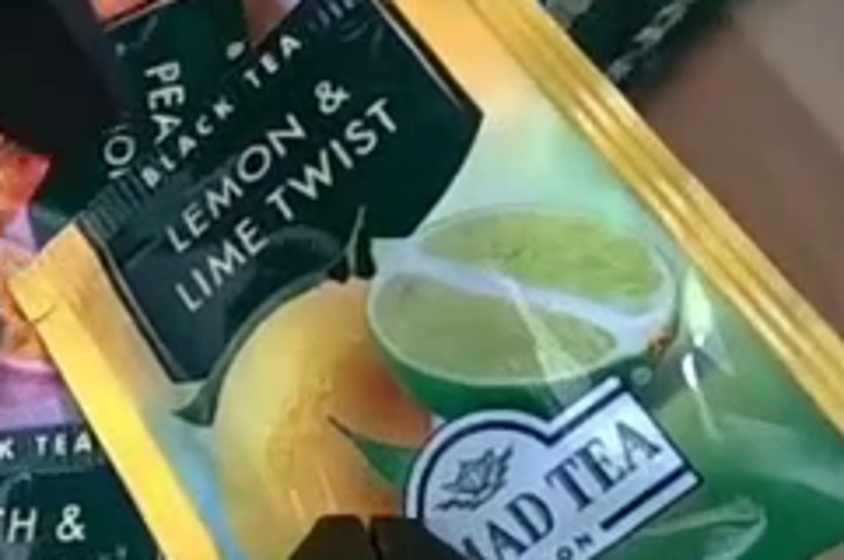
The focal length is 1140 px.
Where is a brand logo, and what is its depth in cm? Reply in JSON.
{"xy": [530, 491], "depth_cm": 9.8}
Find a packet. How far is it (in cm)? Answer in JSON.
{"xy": [432, 313], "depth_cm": 10.6}
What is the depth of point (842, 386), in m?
0.088
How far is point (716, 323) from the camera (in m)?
0.094
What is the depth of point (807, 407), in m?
0.089
